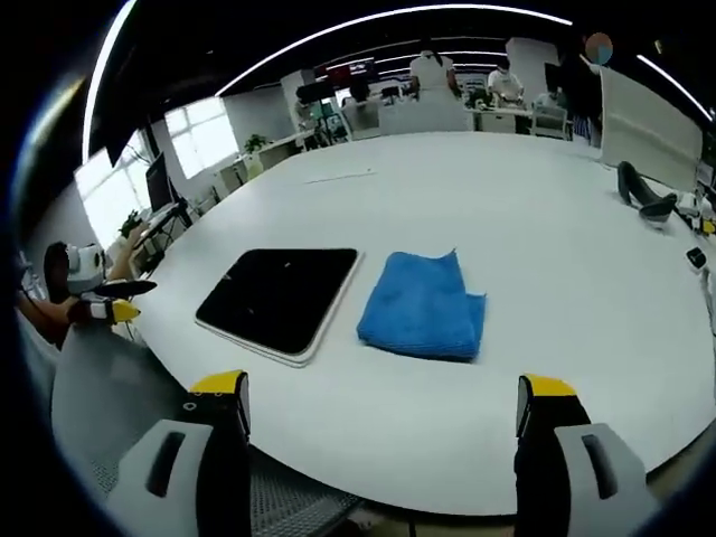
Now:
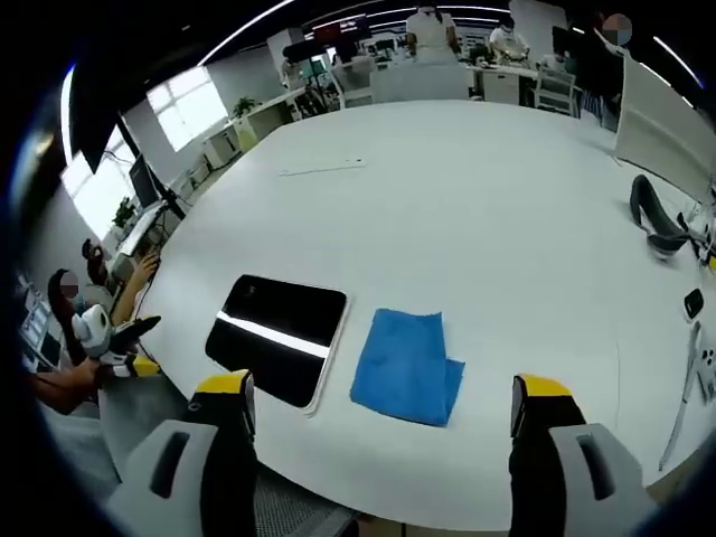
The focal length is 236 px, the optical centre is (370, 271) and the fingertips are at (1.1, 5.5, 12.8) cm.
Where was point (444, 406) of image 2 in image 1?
[473, 332]
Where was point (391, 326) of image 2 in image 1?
[404, 266]
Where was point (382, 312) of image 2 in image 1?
[395, 255]
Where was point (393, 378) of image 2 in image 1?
[408, 311]
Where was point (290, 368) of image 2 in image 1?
[288, 314]
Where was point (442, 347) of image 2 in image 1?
[461, 283]
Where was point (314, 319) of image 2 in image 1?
[322, 274]
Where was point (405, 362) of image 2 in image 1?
[421, 296]
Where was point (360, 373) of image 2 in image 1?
[370, 308]
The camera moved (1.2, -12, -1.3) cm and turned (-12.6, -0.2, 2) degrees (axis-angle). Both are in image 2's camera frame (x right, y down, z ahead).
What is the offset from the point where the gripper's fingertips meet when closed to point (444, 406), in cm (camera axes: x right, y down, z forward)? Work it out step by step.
In image 1: (473, 332)
Lens distortion: too large to triangulate
Estimated depth ~ 19.3 cm
Right of the camera ~ 7.2 cm
Down from the camera ~ 13.1 cm
Offset = (right, down, depth) - fingertips = (7.2, 13.1, 19.3) - (1.1, 5.5, 12.8) = (6.1, 7.6, 6.5) cm
Between the fingers? no
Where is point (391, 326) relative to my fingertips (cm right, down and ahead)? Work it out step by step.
In image 1: (404, 266)
Lens distortion: small
Without the rotation = (404, 266) rotated by (12.6, 0.2, -2) degrees = (405, 212)
Disparity in y = 212 - 326 = -114 px
Pixels from centre = 212 - 271 = -59 px
Depth = (focal length * move down - pixels from centre * move ahead) / disparity = (236 * (-12) - (-59) * (-1.3)) / (-114) = (-2832 - 76.7) / (-114) = -2908.7 / (-114) = 25.5 cm
Right of the camera ~ 2.3 cm
Down from the camera ~ 6.1 cm
Offset = (right, down, depth) - fingertips = (2.3, 6.1, 25.5) - (1.1, 5.5, 12.8) = (1.2, 0.6, 12.7) cm
Between the fingers? no
